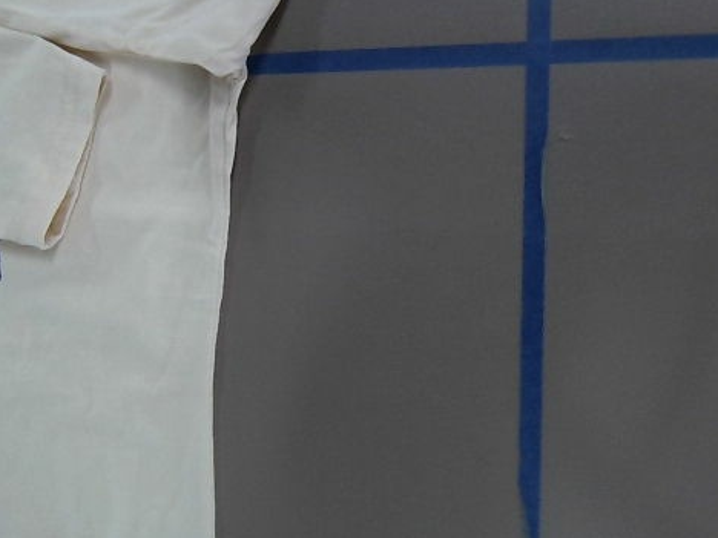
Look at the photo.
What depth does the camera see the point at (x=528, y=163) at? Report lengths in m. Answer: Depth: 0.313 m.
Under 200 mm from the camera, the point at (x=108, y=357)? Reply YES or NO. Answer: NO.
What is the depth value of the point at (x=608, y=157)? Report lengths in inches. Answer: I'd estimate 12.1 in.
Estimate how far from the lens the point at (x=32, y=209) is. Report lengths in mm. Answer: Roughly 347 mm.
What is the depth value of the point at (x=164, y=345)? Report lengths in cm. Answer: 34.8 cm.
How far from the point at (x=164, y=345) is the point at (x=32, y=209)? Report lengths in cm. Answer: ~9.4 cm
